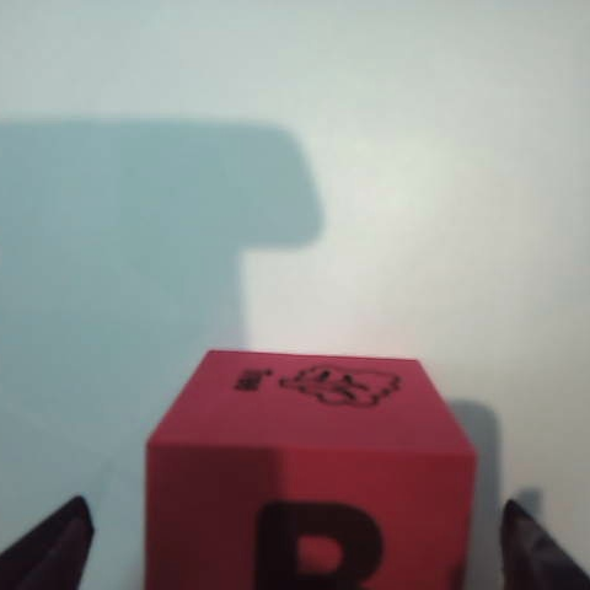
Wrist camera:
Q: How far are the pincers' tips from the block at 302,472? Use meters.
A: Distance is 0.014 meters.
